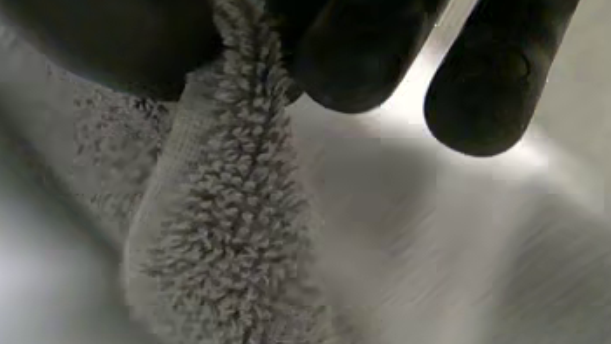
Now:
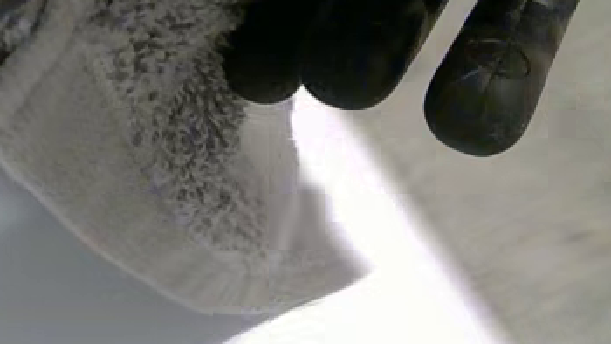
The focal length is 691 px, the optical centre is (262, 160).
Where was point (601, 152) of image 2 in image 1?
out of view
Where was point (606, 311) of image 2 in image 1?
out of view
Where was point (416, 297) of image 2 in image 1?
out of view
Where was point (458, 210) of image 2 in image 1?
out of view
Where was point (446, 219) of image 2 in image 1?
out of view
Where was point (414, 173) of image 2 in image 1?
out of view
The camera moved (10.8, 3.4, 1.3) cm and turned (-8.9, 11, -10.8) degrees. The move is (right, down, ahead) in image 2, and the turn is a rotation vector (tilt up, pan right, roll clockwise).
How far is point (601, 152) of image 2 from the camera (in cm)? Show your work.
Match in image 1: out of view, so can't triangulate
Depth ≈ 55.3 cm
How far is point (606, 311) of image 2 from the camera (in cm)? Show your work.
Match in image 1: out of view, so can't triangulate
Depth ≈ 56.8 cm
